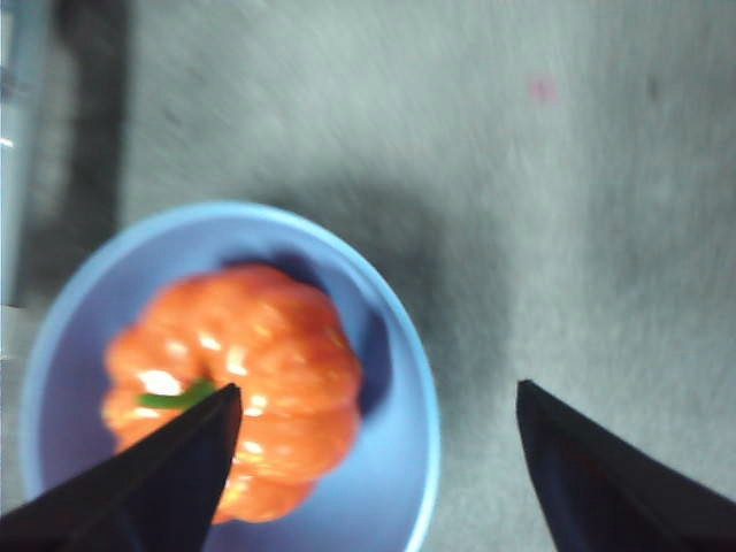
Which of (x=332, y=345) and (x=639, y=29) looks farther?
(x=639, y=29)

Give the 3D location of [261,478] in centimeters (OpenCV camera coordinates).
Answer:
(-3.3, 5.9, 14.9)

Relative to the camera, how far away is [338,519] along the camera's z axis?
0.18 m

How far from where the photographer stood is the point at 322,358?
0.15 meters

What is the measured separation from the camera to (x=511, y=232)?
191mm

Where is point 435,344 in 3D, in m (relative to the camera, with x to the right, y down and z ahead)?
(0.022, 0.026, 0.194)

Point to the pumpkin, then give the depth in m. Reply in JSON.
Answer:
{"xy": [289, 374], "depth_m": 0.147}

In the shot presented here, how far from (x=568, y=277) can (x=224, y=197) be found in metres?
0.14

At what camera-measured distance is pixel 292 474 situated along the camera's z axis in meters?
0.15

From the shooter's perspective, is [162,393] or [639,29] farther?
[639,29]

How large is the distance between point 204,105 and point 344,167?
2.89 inches

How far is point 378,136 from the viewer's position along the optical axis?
208 mm

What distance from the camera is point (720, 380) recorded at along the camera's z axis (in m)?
0.17

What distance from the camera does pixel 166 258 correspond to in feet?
0.59

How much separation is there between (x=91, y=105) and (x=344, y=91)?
126 millimetres

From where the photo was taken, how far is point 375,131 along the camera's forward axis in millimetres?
208

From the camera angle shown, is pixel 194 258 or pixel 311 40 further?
pixel 311 40

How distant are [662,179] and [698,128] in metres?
0.02
